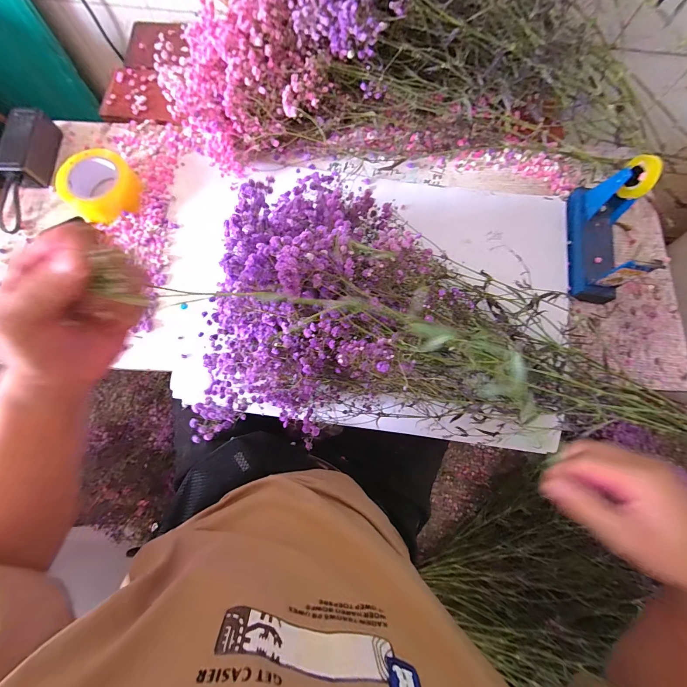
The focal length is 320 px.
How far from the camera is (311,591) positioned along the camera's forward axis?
25.7 cm

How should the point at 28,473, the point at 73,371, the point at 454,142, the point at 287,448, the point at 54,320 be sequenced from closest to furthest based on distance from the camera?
the point at 54,320, the point at 73,371, the point at 28,473, the point at 287,448, the point at 454,142

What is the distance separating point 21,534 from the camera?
0.912 feet

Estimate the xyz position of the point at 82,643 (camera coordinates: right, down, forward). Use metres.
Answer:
(-0.151, 0.174, 0.182)

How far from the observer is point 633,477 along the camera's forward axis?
0.824 feet

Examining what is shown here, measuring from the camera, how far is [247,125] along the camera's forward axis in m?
0.546

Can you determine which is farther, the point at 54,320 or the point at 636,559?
the point at 636,559

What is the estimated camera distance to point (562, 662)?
72.4 cm

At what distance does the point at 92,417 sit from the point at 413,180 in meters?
1.232

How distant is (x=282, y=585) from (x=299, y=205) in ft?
1.254

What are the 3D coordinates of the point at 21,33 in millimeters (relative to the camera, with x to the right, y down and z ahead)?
(-759, -730, 742)

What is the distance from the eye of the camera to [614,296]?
0.532 m

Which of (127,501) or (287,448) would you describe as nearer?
(287,448)

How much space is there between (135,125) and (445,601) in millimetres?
1374

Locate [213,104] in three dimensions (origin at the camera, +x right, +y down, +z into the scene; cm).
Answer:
(-22.0, -40.4, 53.3)

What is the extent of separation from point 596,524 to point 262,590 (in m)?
0.275

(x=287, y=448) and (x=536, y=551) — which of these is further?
(x=536, y=551)

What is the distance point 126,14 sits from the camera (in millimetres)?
716

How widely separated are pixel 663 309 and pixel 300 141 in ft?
2.359

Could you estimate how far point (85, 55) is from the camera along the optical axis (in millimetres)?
787

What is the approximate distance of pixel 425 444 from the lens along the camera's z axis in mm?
570

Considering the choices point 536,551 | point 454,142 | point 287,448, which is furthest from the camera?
point 536,551

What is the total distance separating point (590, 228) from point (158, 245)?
75.2 cm
